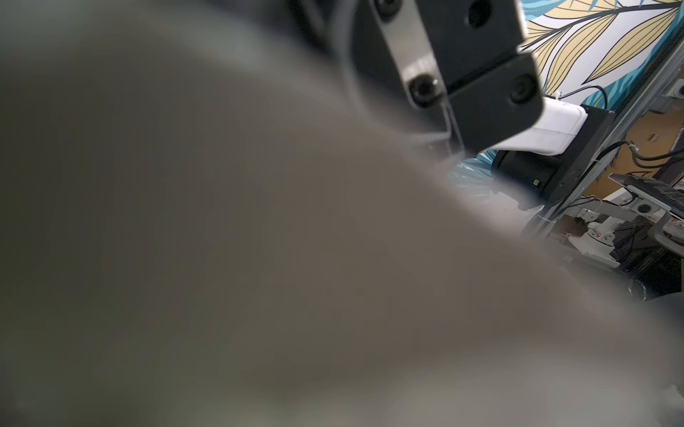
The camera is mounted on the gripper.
Prompt: Estimate how far from the lens the spot at x=449, y=395 is. (Unit: cm) Leave out the unit.
Response: 6.3

Prompt: Which is at less depth: the spot at x=546, y=31 or the spot at x=452, y=395?
Response: spot at x=452, y=395

Prompt: Compare the depth of the spot at x=279, y=355 and the spot at x=596, y=82; which is closer to the camera?
Response: spot at x=279, y=355

Prompt: How distant is the spot at x=449, y=395 from the spot at x=546, y=31? (Unit: cm) Leave out the unit.
Response: 62.1

Prompt: I want to know how far the spot at x=596, y=82 is from the spot at x=426, y=403. (Unit: cm) Leave out the unit.
Response: 64.3

Prompt: Estimate the real-world distance between the spot at x=452, y=395 and the spot at x=284, y=358. (Unit: cm) Leave out the unit.
Response: 4.5

Prompt: please estimate depth for the spot at x=284, y=358
(Unit: cm) Leave out the unit.
Response: 6.2

Prompt: Along the viewing direction, how far away is the spot at x=426, y=403? (Unit: cm) Leave out the unit.
Response: 6.6

